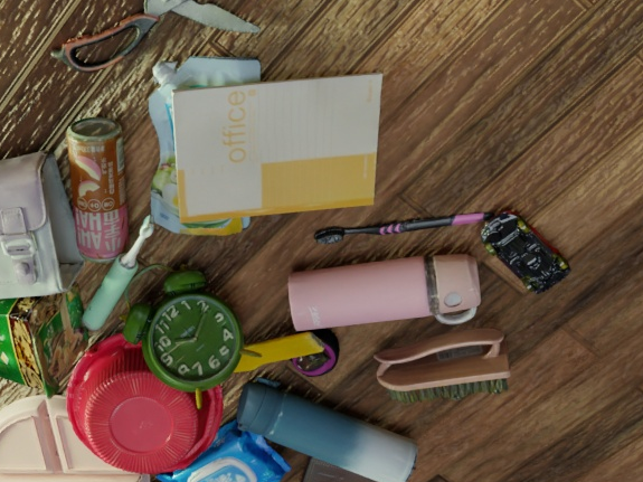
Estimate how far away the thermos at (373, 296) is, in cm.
110.9
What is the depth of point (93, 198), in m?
1.052
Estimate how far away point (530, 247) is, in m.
1.055
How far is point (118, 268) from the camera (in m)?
1.097
